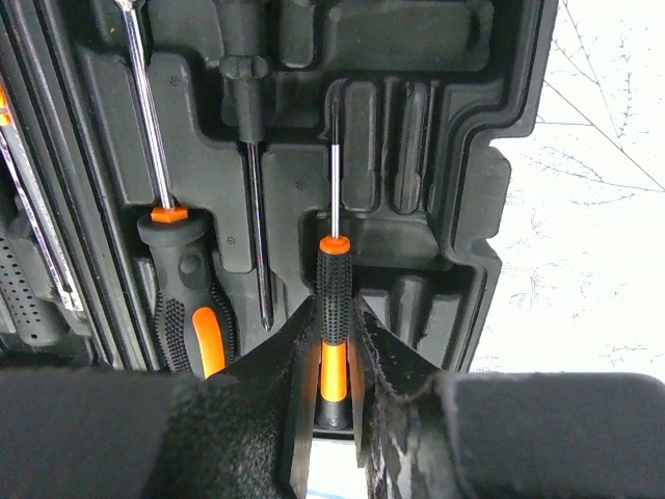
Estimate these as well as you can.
<question>What forward advance puts the fingertips level with the black-and-orange screwdriver at [334, 265] in cm?</question>
<answer>0.8 centimetres</answer>
